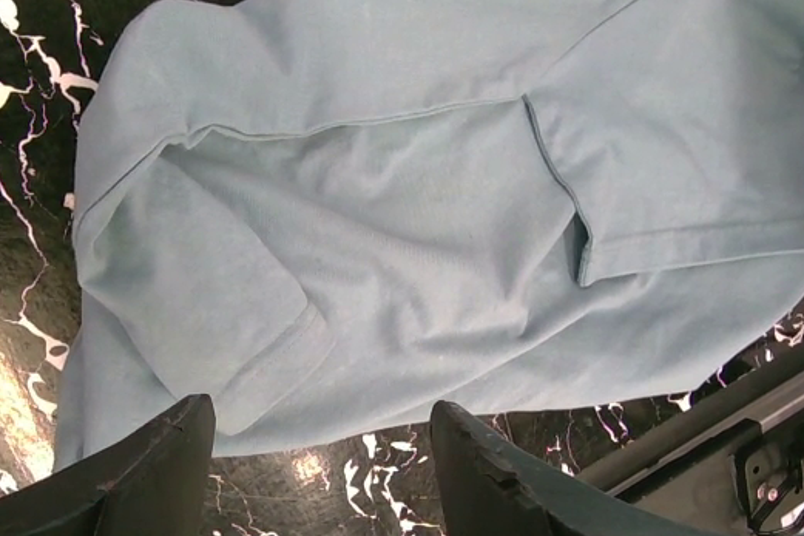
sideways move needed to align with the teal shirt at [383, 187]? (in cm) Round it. 3 cm right.
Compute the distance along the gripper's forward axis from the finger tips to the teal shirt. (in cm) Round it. 17 cm.
